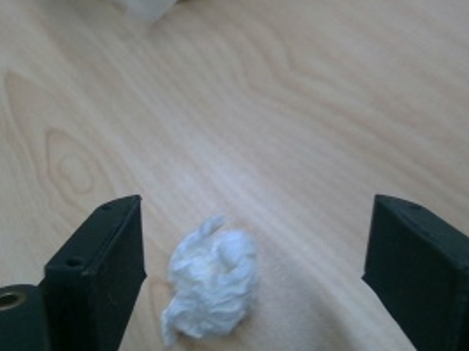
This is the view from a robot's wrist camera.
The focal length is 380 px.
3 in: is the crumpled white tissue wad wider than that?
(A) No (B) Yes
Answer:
A
